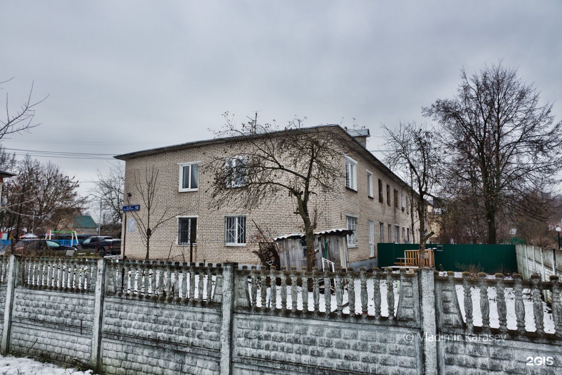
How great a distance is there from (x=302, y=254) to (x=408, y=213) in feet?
63.1

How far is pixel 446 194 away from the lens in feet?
60.1

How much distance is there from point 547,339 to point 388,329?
1450mm

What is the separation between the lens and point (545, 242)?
15531 millimetres

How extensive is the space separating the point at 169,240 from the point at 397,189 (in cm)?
1651

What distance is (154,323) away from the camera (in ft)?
17.4

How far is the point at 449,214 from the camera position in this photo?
14055 millimetres

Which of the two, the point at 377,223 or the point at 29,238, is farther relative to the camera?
the point at 29,238

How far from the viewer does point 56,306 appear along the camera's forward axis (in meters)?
6.41

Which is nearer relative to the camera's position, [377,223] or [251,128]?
[251,128]

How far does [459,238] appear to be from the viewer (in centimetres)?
2714

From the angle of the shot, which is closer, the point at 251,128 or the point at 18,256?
the point at 18,256

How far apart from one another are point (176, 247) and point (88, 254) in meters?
7.33

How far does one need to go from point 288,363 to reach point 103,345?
10.6 feet

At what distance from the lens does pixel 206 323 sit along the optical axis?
4.89m

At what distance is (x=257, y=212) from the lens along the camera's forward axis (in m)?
14.7

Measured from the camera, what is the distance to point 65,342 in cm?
617

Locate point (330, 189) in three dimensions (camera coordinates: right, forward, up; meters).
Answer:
(1.53, 11.16, -0.05)

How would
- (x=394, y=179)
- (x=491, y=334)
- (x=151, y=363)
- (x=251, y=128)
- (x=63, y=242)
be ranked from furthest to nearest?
(x=63, y=242)
(x=394, y=179)
(x=251, y=128)
(x=151, y=363)
(x=491, y=334)

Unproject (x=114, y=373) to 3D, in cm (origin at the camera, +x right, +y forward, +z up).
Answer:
(-253, 553, -283)

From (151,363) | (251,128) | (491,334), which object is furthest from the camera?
(251,128)

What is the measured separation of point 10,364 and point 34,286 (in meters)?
1.33

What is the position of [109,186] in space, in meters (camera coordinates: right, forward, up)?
(-19.26, 40.72, 0.15)
